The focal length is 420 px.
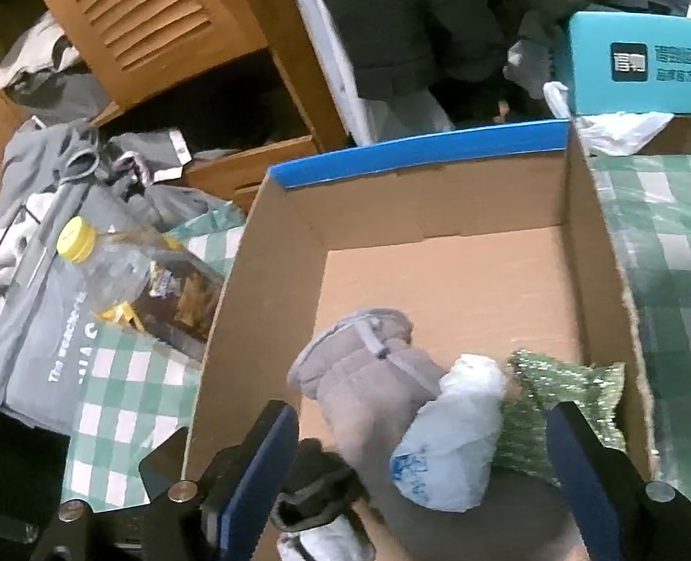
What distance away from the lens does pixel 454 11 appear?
45.1cm

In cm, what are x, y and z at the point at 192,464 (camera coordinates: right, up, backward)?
(-8.9, -10.0, -20.8)

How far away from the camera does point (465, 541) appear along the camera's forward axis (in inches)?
7.60

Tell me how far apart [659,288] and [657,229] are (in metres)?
0.06

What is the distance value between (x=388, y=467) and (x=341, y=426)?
0.124 ft

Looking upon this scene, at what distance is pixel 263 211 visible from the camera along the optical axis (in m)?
0.31

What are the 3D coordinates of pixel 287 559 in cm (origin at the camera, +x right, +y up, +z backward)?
(-4.3, -16.8, -21.5)

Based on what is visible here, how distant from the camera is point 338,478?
0.761 feet

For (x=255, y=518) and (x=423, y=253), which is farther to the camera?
(x=423, y=253)

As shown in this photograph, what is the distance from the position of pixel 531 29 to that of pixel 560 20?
0.147 ft

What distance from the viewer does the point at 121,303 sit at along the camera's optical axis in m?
0.27

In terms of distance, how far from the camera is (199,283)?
0.32 meters

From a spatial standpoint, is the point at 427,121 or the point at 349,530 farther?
the point at 427,121

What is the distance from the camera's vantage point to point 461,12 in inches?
17.66

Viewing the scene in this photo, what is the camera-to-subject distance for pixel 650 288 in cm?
24.7

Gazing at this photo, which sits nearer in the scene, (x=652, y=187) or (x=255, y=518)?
(x=255, y=518)

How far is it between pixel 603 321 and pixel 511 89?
753 millimetres

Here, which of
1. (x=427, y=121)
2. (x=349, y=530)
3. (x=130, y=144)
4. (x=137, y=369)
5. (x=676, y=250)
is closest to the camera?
(x=349, y=530)

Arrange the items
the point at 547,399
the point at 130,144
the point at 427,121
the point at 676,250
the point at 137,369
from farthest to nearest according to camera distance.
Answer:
the point at 130,144 > the point at 427,121 > the point at 137,369 > the point at 676,250 > the point at 547,399

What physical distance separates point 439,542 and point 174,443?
25.9cm

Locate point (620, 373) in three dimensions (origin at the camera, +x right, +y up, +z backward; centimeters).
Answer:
(11.8, -4.1, -15.2)

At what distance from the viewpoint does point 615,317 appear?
177 millimetres

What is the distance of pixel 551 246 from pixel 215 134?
35.76 inches
